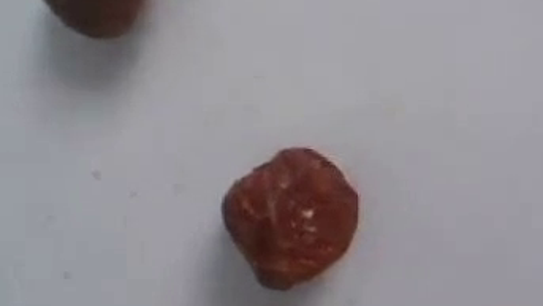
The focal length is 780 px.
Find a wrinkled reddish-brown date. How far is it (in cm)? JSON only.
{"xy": [290, 214], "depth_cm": 14.7}
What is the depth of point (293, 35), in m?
0.162
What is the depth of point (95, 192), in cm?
17.1
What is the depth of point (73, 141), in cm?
16.9
